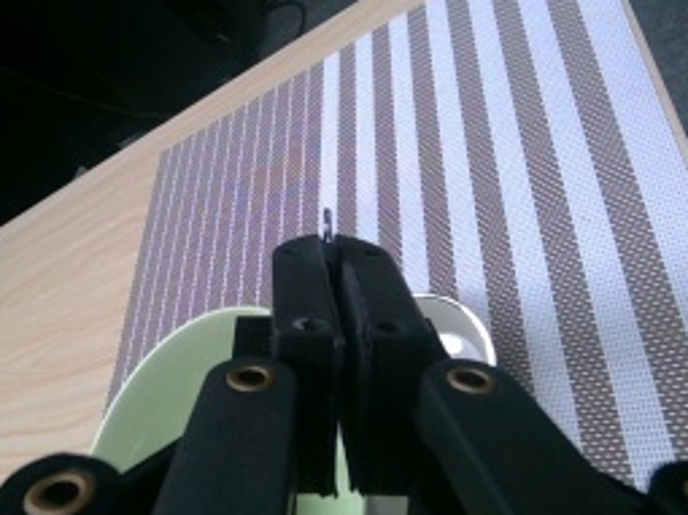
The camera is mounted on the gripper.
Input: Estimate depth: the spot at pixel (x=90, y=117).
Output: 157.6 centimetres
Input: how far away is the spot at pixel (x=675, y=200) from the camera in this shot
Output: 20.5 centimetres
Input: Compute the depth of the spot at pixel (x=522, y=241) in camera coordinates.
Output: 23.0 centimetres
